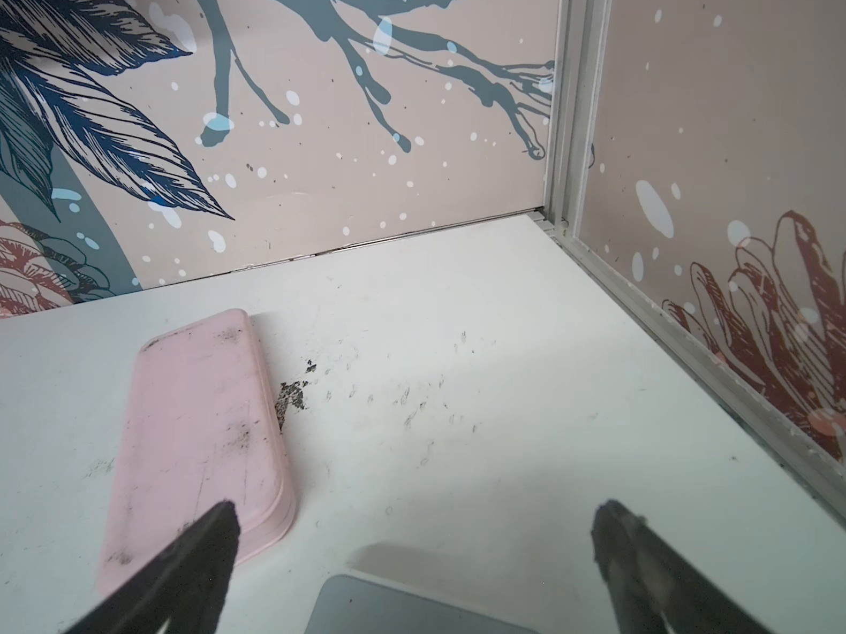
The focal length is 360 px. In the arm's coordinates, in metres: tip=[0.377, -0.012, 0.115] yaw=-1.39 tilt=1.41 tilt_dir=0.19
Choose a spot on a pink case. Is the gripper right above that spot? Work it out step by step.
Pink case: at (200, 455)
Going straight down, the gripper lands at: (433, 630)
Error right in the image ≈ -0.132 m
Error up in the image ≈ 0.080 m
Image right, in the arm's axes = (cos(yaw), sin(yaw)) = (cos(-1.39), sin(-1.39)) = (0.180, -0.984)
Image up, in the arm's axes = (-sin(yaw), cos(yaw)) = (0.984, 0.180)
Move = error right × image right + error up × image up = -0.132 × (0.180, -0.984) + 0.080 × (0.984, 0.180) = (0.055, 0.144) m
Target = tip + move = (0.377, -0.012) + (0.055, 0.144) = (0.432, 0.132) m
Distance to move = √(0.055² + 0.144²) = 0.154 m
Lined up (within 0.02 m)? 0.154 ≥ 0.02, so no
